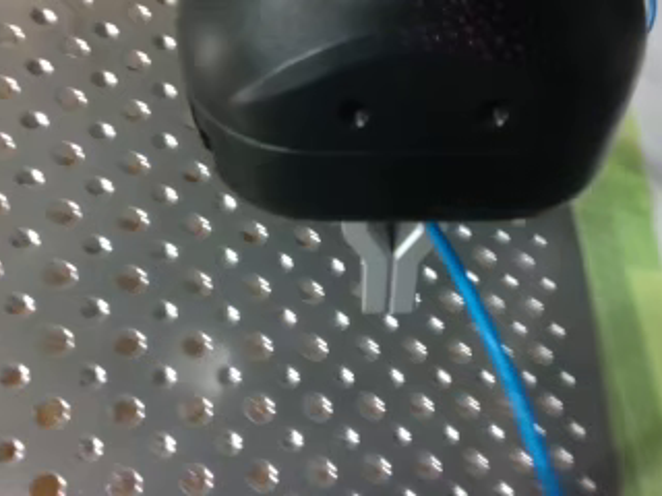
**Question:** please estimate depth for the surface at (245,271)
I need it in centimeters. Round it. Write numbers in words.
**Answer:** Twenty-one centimetres.

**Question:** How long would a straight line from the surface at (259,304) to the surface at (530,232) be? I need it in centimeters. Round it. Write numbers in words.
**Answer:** Thirteen centimetres.

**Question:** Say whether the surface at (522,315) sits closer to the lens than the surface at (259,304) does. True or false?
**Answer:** False.

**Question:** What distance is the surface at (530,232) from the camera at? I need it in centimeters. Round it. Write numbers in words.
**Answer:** Twenty-eight centimetres.

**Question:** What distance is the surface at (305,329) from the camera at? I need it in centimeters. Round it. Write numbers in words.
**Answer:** Twenty-two centimetres.

